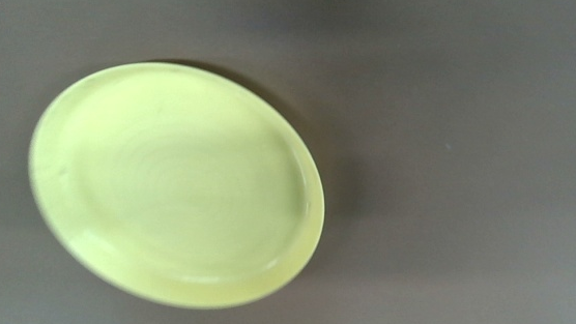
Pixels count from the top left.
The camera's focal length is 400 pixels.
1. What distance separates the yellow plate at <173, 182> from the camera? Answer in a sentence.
The z-distance from the camera to the yellow plate at <173, 182> is 0.269 meters.
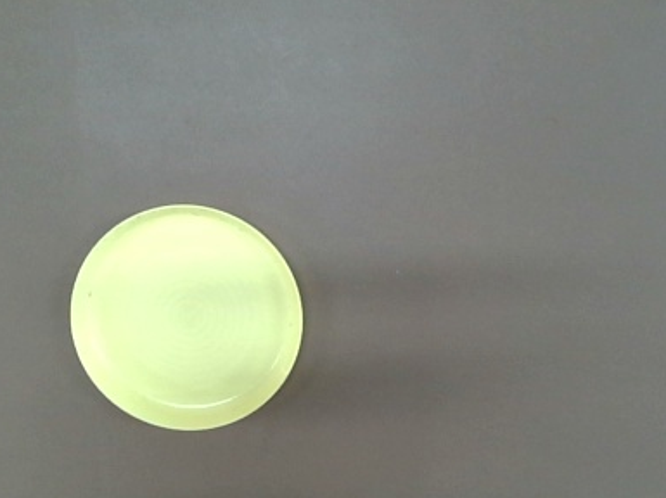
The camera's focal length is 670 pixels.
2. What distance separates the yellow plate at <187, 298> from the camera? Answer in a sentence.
The z-distance from the camera to the yellow plate at <187, 298> is 0.544 meters.
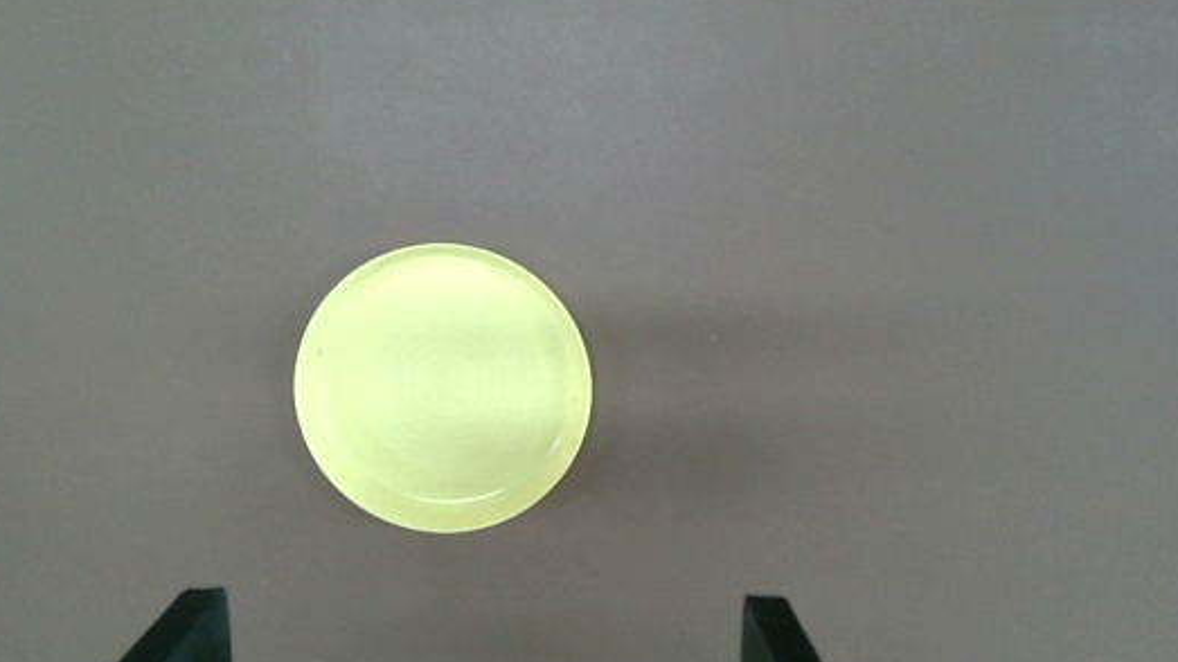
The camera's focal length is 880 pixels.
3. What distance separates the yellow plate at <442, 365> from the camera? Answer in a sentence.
The z-distance from the camera to the yellow plate at <442, 365> is 0.554 meters.
